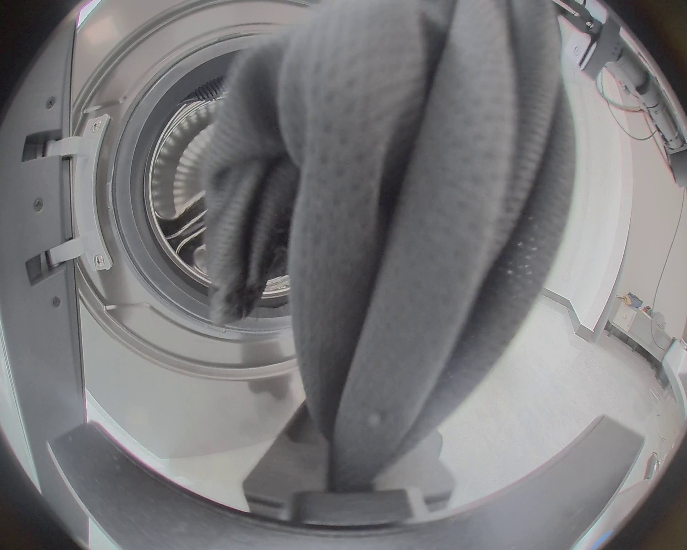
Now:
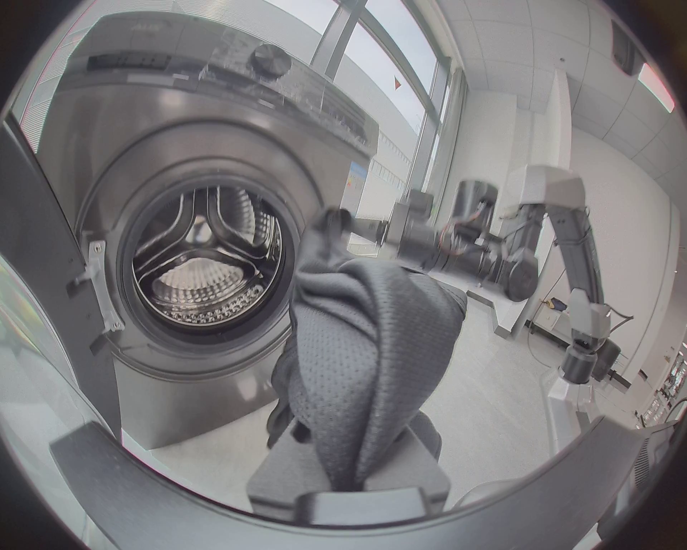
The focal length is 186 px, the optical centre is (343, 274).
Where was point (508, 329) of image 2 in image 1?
[590, 329]
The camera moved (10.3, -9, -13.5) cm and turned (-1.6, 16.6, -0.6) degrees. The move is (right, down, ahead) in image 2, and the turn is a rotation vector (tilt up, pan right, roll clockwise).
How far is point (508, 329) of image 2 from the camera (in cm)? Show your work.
Same point in image 1: (590, 329)
Lens distortion: too large to triangulate
Estimated depth: about 129.9 cm
